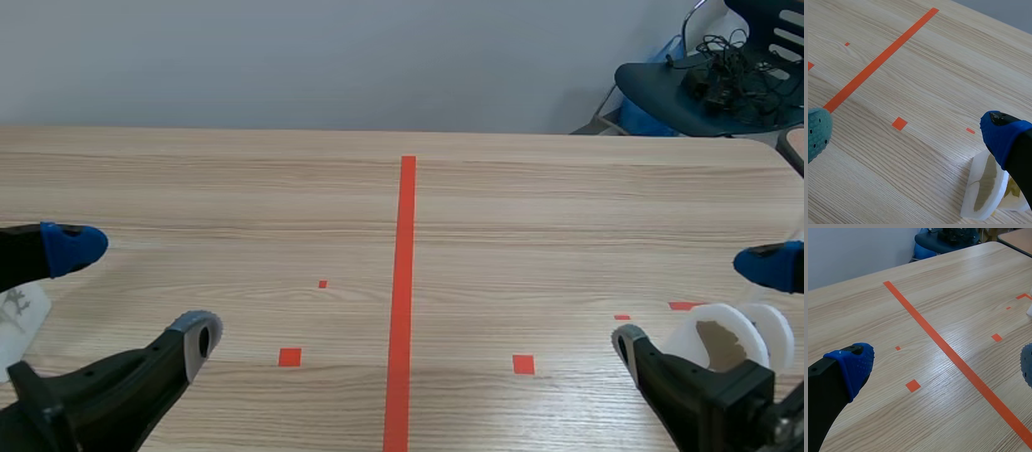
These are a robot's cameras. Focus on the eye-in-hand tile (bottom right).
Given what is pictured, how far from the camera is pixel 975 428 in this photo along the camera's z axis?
27.6 cm

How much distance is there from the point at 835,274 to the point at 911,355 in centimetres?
115.7

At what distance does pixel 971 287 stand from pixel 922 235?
1.254 meters

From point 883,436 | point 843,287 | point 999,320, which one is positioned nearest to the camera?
point 883,436

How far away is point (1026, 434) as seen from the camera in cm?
26.7

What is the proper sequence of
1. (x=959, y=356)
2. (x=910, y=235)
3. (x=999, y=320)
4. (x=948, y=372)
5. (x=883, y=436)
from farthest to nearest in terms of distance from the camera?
(x=910, y=235) > (x=999, y=320) > (x=959, y=356) > (x=948, y=372) > (x=883, y=436)

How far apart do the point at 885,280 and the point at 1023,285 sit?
0.417 metres

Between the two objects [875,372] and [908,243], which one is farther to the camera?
[908,243]

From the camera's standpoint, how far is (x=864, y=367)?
0.347ft

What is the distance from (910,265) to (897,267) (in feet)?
0.145

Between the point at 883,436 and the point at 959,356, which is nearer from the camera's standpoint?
the point at 883,436

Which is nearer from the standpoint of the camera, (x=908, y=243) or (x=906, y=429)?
(x=906, y=429)

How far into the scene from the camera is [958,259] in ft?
2.107

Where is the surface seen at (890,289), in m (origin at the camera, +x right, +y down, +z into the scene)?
(-0.080, -0.139, 0.517)

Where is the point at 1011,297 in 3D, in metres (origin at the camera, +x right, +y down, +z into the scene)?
(0.257, -0.119, 0.497)

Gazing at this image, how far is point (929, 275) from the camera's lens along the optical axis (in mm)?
568

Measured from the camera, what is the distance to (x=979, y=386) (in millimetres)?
322

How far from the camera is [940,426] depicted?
279 mm

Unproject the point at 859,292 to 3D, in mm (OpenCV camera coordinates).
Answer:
(-162, -129, 508)

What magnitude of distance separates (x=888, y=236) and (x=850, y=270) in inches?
16.05

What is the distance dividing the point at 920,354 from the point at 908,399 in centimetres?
9.6

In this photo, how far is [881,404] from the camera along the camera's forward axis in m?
0.304

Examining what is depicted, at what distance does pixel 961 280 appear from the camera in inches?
21.66
